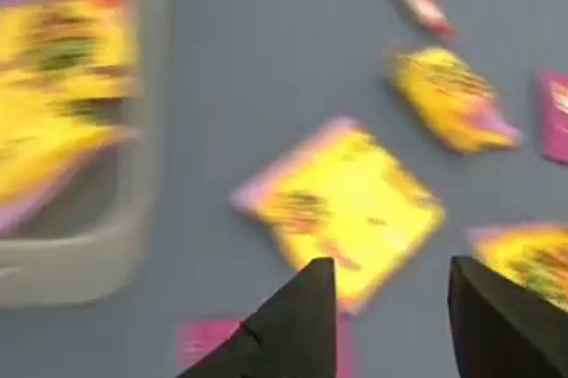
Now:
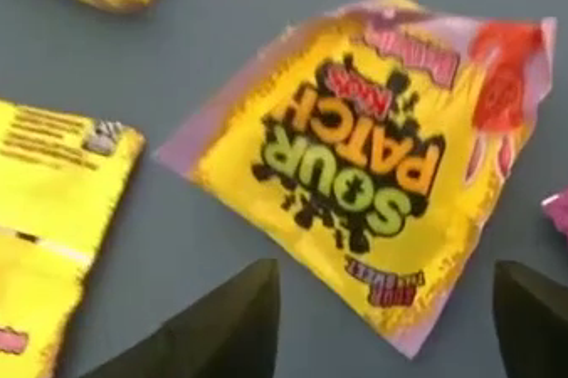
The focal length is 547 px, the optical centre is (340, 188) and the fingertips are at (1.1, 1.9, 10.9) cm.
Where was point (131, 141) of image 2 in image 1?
[439, 210]
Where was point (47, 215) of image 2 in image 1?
[392, 218]
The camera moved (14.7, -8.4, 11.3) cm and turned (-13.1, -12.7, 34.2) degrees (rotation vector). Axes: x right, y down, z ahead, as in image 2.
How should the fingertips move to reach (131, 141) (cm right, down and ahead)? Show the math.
In image 1: (439, 210)
Lens distortion: small
With the camera's turn undone = (439, 210) rotated by (13.1, 12.7, -34.2) degrees = (526, -16)
Parallax in x = 526 - 131 = 395 px
Pixels from centre = 526 - 340 = 186 px
Depth = (focal length * move right - pixels from centre * move ahead) / parallax = (547 * 14.7 - 186 * 11.3) / 395 = (8040.9 - 2101.8) / 395 = 5939.1 / 395 = 15.0 cm
Right of the camera = (x - centre x) * depth / focal length = (131 - 340) * 15.0 / 547 = -5.7 cm
Down from the camera = (y - centre y) * depth / focal length = (141 - 188) * 15.0 / 547 = -1.3 cm
Offset = (right, down, depth) - fingertips = (-5.7, -1.3, 15.0) - (1.1, 1.9, 10.9) = (-6.8, -3.2, 4.1) cm
Is that point where the fingertips would close? no
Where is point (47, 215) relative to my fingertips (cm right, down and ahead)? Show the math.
In image 1: (392, 218)
Lens distortion: small
With the camera's turn undone = (392, 218) rotated by (13.1, 12.7, -34.2) degrees = (485, 23)
Parallax in x = 485 - 47 = 438 px
Pixels from centre = 485 - 340 = 145 px
Depth = (focal length * move right - pixels from centre * move ahead) / parallax = (547 * 14.7 - 145 * 11.3) / 438 = (8040.9 - 1638.5) / 438 = 6402.4 / 438 = 14.6 cm
Right of the camera = (x - centre x) * depth / focal length = (47 - 340) * 14.6 / 547 = -7.8 cm
Down from the camera = (y - centre y) * depth / focal length = (215 - 188) * 14.6 / 547 = 0.7 cm
Offset = (right, down, depth) - fingertips = (-7.8, 0.7, 14.6) - (1.1, 1.9, 10.9) = (-8.9, -1.2, 3.7) cm
Is that point where the fingertips would close? no
